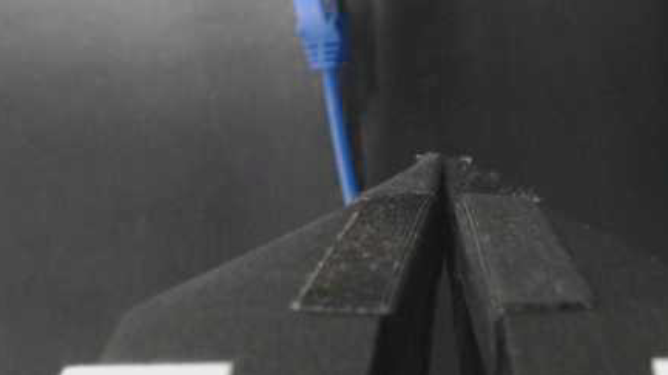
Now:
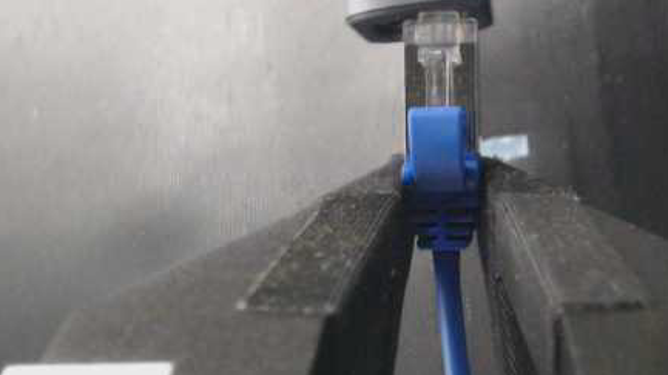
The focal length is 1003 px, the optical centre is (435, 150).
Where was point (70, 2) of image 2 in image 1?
out of view
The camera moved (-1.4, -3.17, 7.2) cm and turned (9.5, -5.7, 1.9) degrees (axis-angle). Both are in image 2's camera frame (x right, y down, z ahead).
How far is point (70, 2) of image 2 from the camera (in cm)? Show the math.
Same point in image 1: out of view, so can't triangulate
Depth by eye: about 22.1 cm
